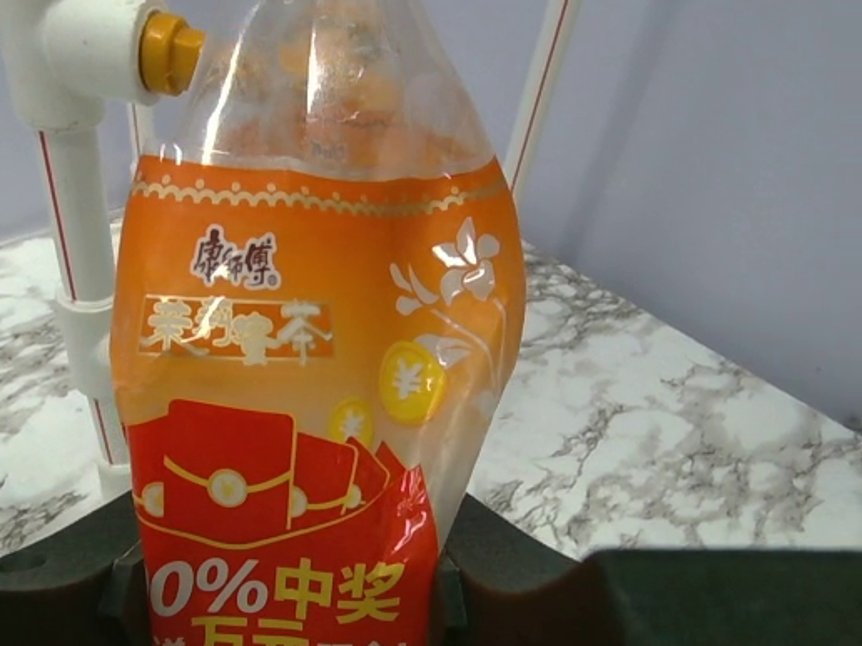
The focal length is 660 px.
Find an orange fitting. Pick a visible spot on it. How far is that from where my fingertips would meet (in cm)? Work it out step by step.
Where the fingertips would meet: at (308, 441), depth ≈ 14.9 cm
Orange fitting: at (171, 45), depth ≈ 22.5 cm
Forward = object depth − fingertip depth = 22.5 − 14.9 = 7.6 cm
Right of the fingertips ≈ -5.1 cm
Down from the fingertips ≈ -12.7 cm
Straight-line distance = √(forward² + right² + down²) = √(7.6² + (-5.1)² + (-12.7)²) = 15.7 cm
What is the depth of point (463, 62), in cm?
79.0
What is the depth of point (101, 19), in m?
0.22
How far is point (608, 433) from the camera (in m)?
0.54
